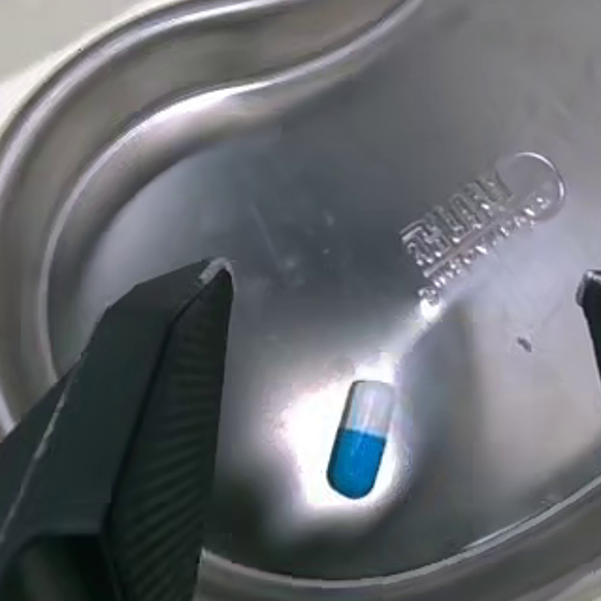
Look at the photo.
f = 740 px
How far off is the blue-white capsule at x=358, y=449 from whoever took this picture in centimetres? Roughly 12.8 cm.
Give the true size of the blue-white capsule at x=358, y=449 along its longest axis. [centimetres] Roughly 2.0 cm.
